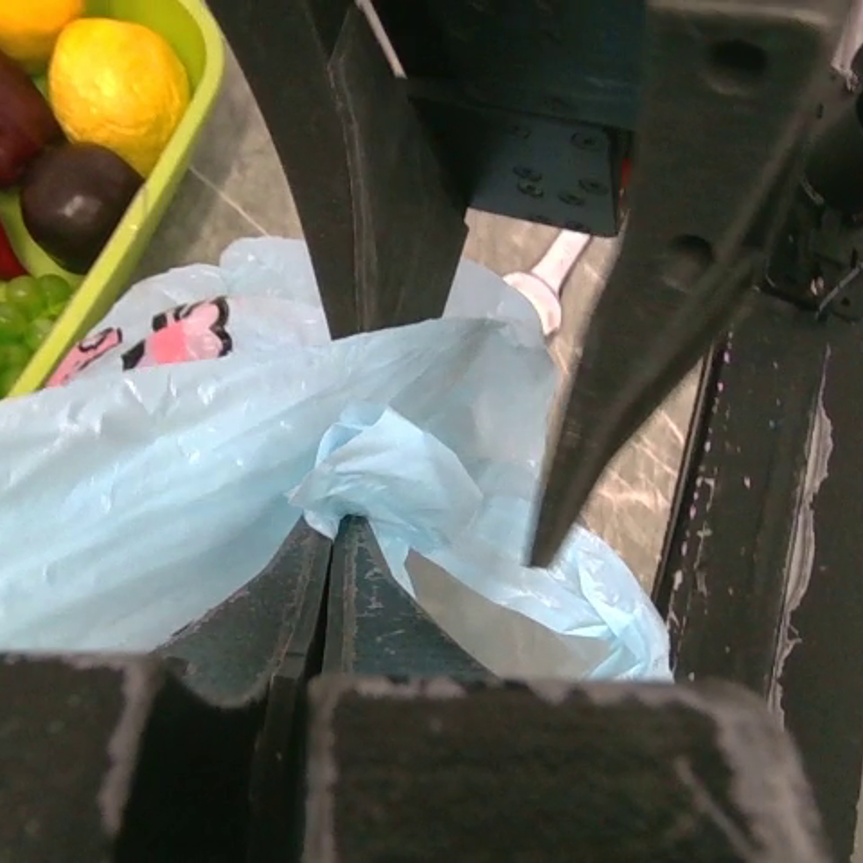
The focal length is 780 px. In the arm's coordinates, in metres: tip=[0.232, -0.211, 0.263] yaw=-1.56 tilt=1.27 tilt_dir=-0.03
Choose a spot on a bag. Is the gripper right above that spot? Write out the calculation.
Bag: at (175, 462)
Where the gripper would land: (298, 658)
Gap right in the image ≈ -0.032 m
Gap up in the image ≈ 0.011 m
Image right, in the arm's axes = (cos(yaw), sin(yaw)) = (cos(-1.56), sin(-1.56)) = (0.011, -1.000)
Image up, in the arm's axes = (-sin(yaw), cos(yaw)) = (1.000, 0.011)
Move = gap right × image right + gap up × image up = -0.032 × (0.011, -1.000) + 0.011 × (1.000, 0.011) = (0.011, 0.032) m
Goal = tip + move = (0.232, -0.211) + (0.011, 0.032) = (0.243, -0.179) m
Distance to move = √(0.011² + 0.032²) = 0.034 m
Lined up (within 0.02 m)? 0.034 ≥ 0.02, so no
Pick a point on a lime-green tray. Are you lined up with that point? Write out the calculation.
Lime-green tray: at (196, 44)
Where the gripper would land: (298, 658)
Gap right in the image ≈ -0.069 m
Gap up in the image ≈ 0.300 m
Image right, in the arm's axes = (cos(yaw), sin(yaw)) = (cos(-1.56), sin(-1.56)) = (0.011, -1.000)
Image up, in the arm's axes = (-sin(yaw), cos(yaw)) = (1.000, 0.011)
Move = gap right × image right + gap up × image up = -0.069 × (0.011, -1.000) + 0.300 × (1.000, 0.011) = (0.299, 0.072) m
Goal = tip + move = (0.232, -0.211) + (0.299, 0.072) = (0.531, -0.139) m
Distance to move = √(0.299² + 0.072²) = 0.308 m
Lined up (within 0.02 m)? 0.308 ≥ 0.02, so no
